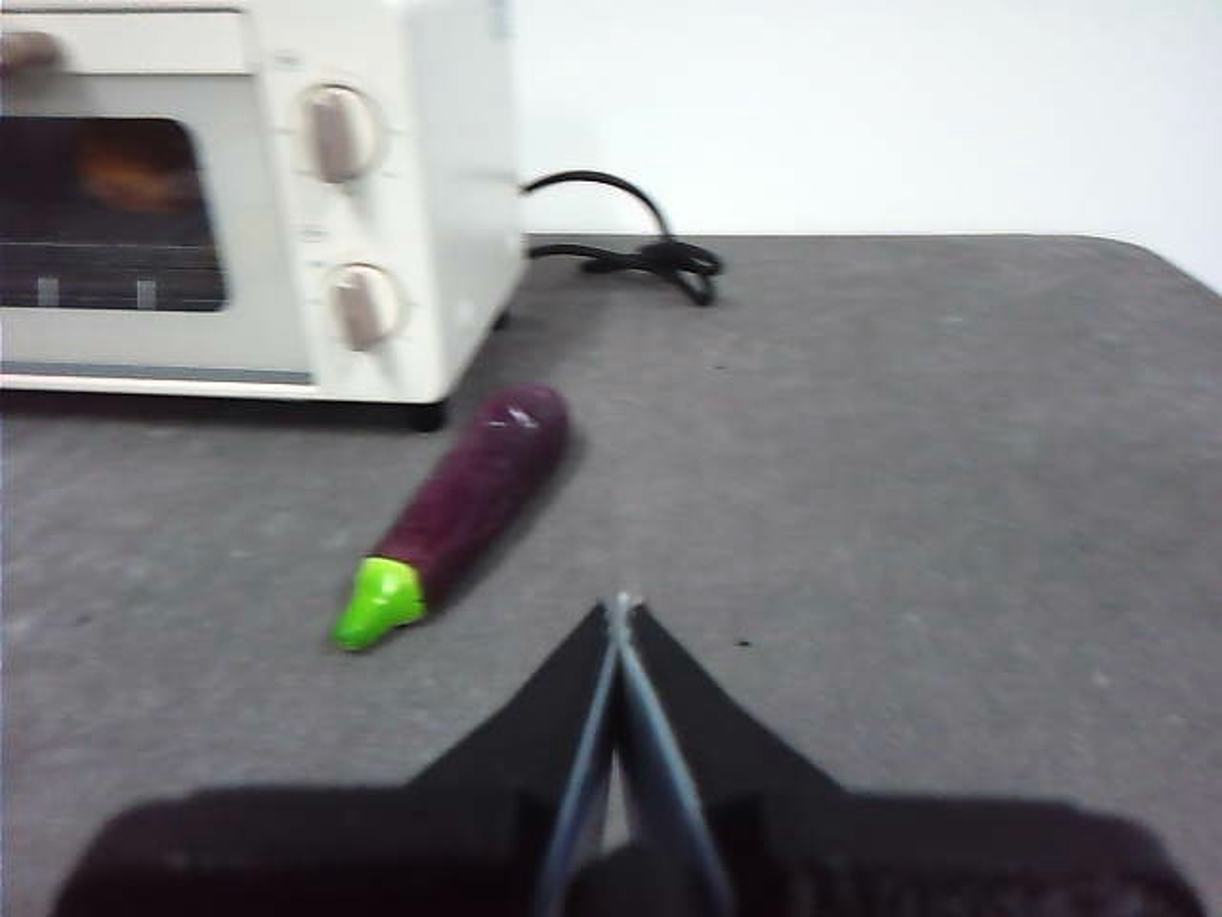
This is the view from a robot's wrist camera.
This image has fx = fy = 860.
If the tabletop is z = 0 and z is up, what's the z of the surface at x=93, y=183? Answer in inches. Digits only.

5.0

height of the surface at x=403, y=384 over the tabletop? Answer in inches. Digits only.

1.5

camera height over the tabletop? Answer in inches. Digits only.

8.7

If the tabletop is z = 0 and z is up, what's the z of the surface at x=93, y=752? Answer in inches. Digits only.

0.0

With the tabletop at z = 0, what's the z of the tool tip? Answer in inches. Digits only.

5.1

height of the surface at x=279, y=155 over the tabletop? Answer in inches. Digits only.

5.6

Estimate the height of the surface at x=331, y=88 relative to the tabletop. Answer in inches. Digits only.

6.7

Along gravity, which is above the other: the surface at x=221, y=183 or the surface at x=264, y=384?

surface at x=221, y=183

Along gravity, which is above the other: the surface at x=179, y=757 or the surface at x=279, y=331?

surface at x=279, y=331

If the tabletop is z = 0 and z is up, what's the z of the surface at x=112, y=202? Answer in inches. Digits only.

4.7

